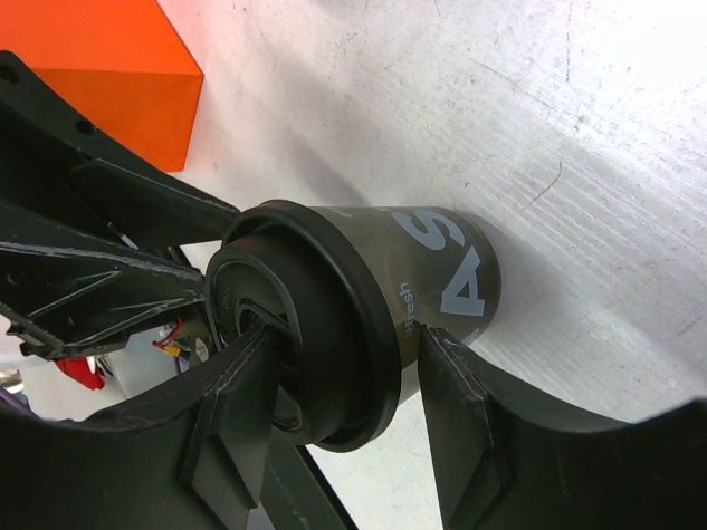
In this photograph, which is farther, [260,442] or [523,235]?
[523,235]

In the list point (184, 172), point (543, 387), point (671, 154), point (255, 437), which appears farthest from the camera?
point (184, 172)

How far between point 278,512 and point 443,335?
0.39 meters

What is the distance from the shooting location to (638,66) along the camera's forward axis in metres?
0.14

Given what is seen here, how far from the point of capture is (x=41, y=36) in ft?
1.01

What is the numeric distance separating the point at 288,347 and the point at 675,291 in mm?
130

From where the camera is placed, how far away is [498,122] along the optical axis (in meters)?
0.18

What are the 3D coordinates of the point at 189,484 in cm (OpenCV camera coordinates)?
(-2.5, 3.3, 6.6)

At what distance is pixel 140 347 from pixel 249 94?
529mm

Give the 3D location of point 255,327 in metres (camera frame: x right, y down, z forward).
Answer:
(-0.031, 0.020, 0.138)

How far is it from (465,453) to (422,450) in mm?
184

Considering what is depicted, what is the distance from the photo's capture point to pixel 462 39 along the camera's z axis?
7.33 inches

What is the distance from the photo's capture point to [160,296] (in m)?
0.18

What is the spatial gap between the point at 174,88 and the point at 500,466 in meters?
0.37

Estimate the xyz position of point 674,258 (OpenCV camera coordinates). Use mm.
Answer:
(108, -2, 146)

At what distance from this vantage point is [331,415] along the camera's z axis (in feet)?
0.42

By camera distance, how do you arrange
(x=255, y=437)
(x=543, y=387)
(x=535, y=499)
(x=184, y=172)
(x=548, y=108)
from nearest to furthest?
1. (x=535, y=499)
2. (x=255, y=437)
3. (x=548, y=108)
4. (x=543, y=387)
5. (x=184, y=172)

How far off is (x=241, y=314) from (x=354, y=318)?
46 mm

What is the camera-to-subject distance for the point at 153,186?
7.36 inches

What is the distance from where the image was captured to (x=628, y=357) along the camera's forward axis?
16.4 centimetres

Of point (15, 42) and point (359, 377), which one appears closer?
point (359, 377)

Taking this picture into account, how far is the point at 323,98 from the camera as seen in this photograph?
0.26 metres

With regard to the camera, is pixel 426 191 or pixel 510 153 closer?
pixel 510 153
